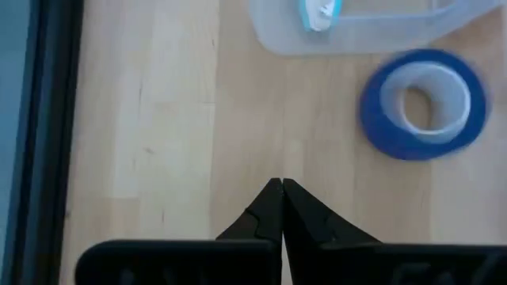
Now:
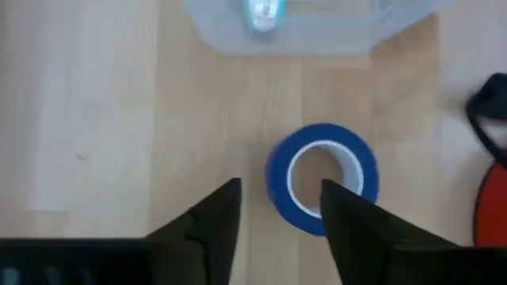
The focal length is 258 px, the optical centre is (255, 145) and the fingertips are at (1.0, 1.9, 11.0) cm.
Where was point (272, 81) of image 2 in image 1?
[326, 80]
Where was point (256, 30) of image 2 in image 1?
[311, 30]
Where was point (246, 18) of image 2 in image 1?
[302, 18]
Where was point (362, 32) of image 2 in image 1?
[420, 27]
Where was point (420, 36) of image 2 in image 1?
[483, 32]
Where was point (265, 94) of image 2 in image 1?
[319, 93]
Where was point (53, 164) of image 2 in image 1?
[126, 156]
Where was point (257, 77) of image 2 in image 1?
[312, 76]
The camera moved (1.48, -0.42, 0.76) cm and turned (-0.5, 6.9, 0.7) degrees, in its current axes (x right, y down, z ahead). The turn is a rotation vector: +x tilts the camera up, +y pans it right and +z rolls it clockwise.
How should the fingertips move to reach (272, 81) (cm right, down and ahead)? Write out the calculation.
In image 1: (326, 80)
Lens distortion: small
With the camera's turn undone = (326, 80) rotated by (0.5, -6.9, -0.7) degrees = (293, 79)
Shift in x = 293 - 272 = 21 px
Pixels from centre = 293 - 255 = 38 px
Depth = (focal length * move right - pixels from centre * move ahead) / shift = (258 * 1.48 - 38 * 0.76) / 21 = (381.84 - 28.88) / 21 = 352.96 / 21 = 16.8 cm
Right of the camera = (x - centre x) * depth / focal length = (272 - 255) * 16.8 / 258 = 1.1 cm
Down from the camera = (y - centre y) * depth / focal length = (81 - 145) * 16.8 / 258 = -4.2 cm
Offset = (right, down, depth) - fingertips = (1.1, -4.2, 16.8) - (1.0, 1.9, 11.0) = (0.1, -6.1, 5.8) cm
If I closed now, would that point be between the fingertips? no
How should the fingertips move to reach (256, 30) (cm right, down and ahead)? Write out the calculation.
In image 1: (311, 30)
Lens distortion: small
With the camera's turn undone = (311, 30) rotated by (0.5, -6.9, -0.7) degrees = (278, 29)
Shift in x = 278 - 256 = 22 px
Pixels from centre = 278 - 255 = 23 px
Depth = (focal length * move right - pixels from centre * move ahead) / shift = (258 * 1.48 - 23 * 0.76) / 22 = (381.84 - 17.48) / 22 = 364.36 / 22 = 16.6 cm
Right of the camera = (x - centre x) * depth / focal length = (256 - 255) * 16.6 / 258 = 0.1 cm
Down from the camera = (y - centre y) * depth / focal length = (30 - 145) * 16.6 / 258 = -7.4 cm
Offset = (right, down, depth) - fingertips = (0.1, -7.4, 16.6) - (1.0, 1.9, 11.0) = (-0.9, -9.3, 5.6) cm
If I closed now, would that point be between the fingertips? no
